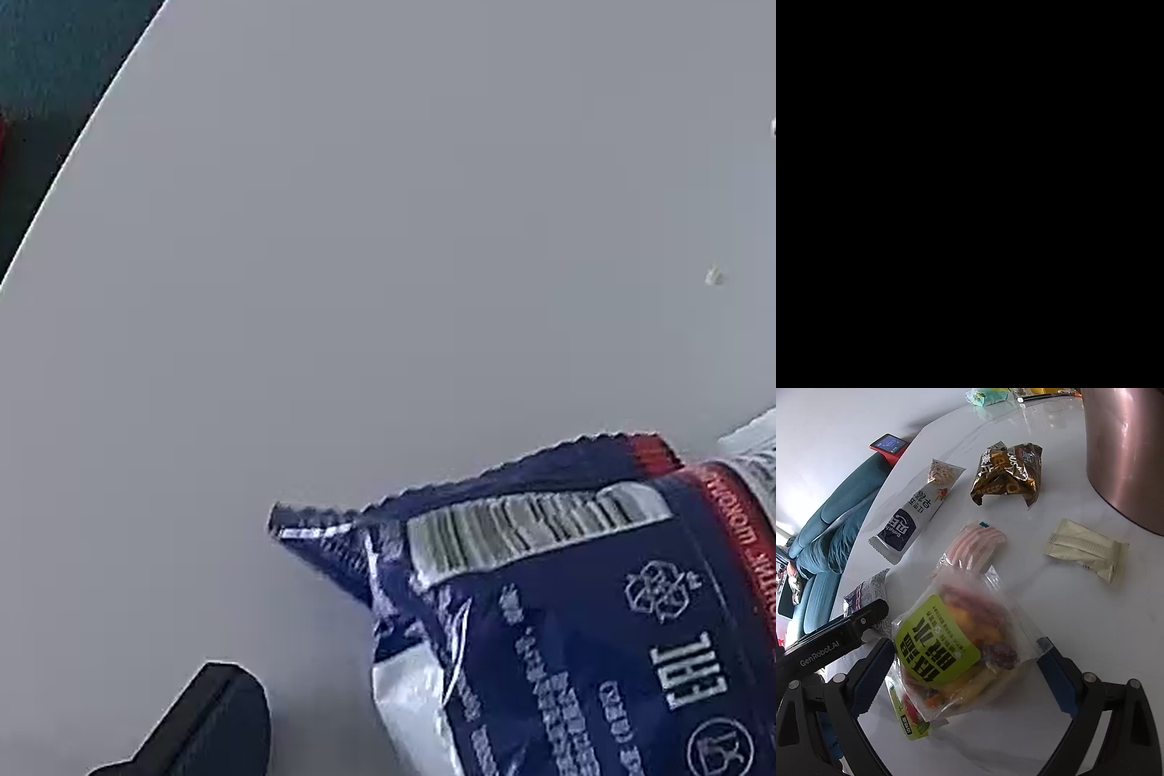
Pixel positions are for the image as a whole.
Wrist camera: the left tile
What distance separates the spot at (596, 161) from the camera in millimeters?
159 mm
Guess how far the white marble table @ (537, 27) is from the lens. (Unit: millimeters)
177 mm
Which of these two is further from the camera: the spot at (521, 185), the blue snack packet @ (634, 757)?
the spot at (521, 185)
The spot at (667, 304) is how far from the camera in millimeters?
144 mm
